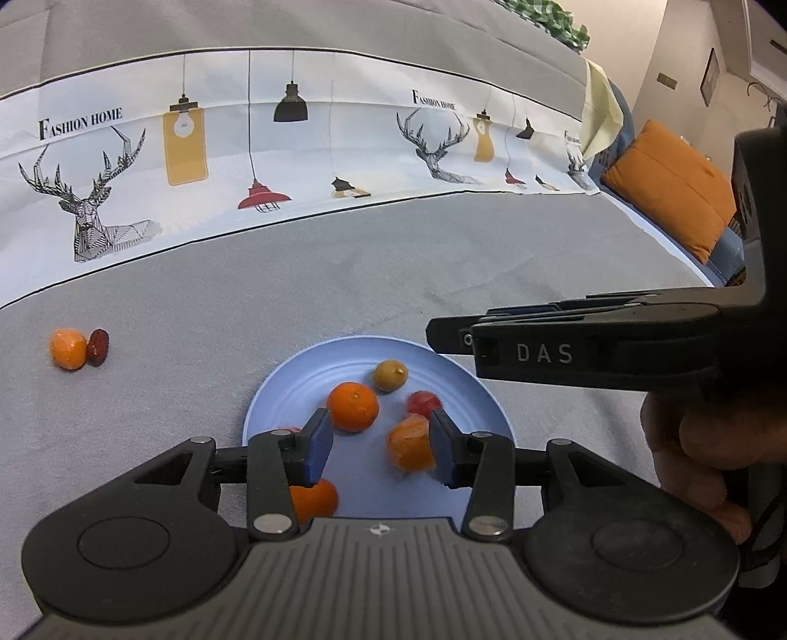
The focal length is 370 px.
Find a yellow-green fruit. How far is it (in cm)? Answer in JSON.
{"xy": [390, 375], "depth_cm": 28.5}
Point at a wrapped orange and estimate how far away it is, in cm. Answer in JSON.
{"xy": [411, 443], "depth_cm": 22.6}
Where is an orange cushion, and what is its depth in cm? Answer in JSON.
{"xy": [674, 187], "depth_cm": 93.2}
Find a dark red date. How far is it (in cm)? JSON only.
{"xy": [99, 347], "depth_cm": 24.2}
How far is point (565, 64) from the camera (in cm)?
75.3
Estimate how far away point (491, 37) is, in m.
0.586
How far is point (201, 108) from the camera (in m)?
0.398
